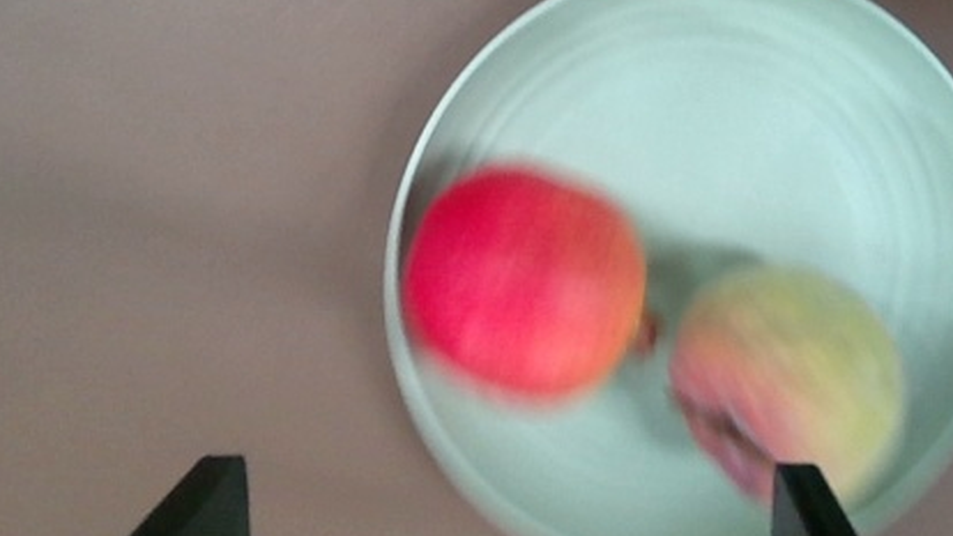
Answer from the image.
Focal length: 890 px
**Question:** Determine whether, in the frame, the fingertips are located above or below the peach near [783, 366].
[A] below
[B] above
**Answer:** A

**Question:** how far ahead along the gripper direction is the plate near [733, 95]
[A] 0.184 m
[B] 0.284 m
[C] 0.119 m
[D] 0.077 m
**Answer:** A

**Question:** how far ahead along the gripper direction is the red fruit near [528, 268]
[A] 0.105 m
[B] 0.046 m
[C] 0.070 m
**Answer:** A

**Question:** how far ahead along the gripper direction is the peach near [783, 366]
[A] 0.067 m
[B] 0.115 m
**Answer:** B

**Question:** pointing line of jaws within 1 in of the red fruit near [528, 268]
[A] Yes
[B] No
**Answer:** A

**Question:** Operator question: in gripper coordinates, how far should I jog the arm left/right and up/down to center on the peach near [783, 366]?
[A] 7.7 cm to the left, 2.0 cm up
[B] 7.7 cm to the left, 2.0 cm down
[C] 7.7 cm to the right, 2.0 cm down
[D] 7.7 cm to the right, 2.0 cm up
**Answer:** C

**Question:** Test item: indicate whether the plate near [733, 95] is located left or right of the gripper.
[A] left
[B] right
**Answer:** B

